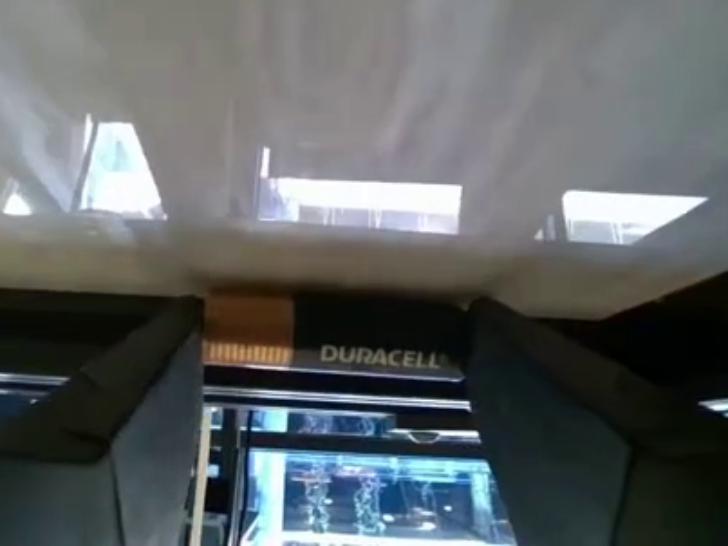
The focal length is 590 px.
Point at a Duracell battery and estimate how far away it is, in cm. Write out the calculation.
Position in the image: (315, 331)
Edges: (332, 370), (337, 295)
Size in the image = sqrt((337 - 332)**2 + (370 - 295)**2) = 75 px
Physical size ~ 1.3 cm
Distance = focal length * physical size / size in the image = 590 * 1.3 / 75 = 10.2 cm
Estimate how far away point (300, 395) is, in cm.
12.4
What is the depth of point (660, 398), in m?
0.06
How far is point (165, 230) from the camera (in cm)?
8.8
